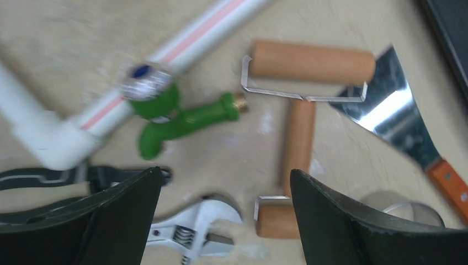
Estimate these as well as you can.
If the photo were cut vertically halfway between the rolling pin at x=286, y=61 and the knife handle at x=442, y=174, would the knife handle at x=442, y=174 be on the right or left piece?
right

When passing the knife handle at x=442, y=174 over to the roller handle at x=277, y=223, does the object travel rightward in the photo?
no

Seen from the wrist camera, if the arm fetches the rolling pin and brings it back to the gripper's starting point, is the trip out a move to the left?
no

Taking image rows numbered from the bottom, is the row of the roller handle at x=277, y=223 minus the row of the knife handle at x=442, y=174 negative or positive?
negative

